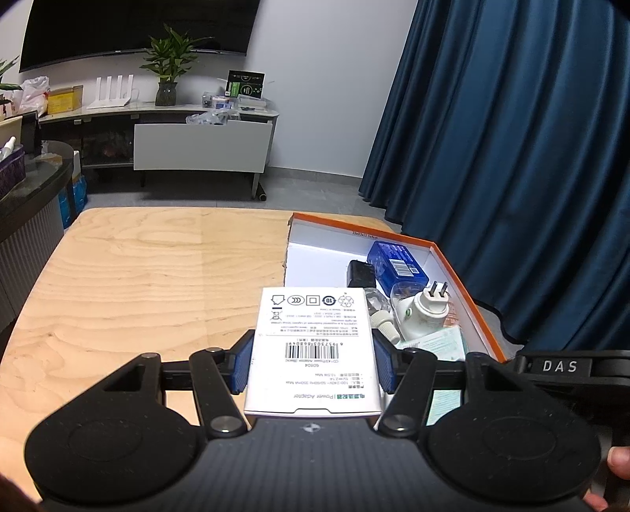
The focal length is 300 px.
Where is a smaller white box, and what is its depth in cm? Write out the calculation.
Location: (314, 365)
Opposite edges: (252, 352), (373, 352)
Size in pixels = 373 - 252 = 121 px
True size ≈ 4.8 cm
Distance = focal length * true size / size in pixels = 300 * 4.8 / 121 = 11.9 cm
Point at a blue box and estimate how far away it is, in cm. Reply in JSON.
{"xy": [394, 265], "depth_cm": 39.4}
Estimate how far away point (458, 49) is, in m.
1.06
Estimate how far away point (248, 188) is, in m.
1.53
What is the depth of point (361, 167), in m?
1.90
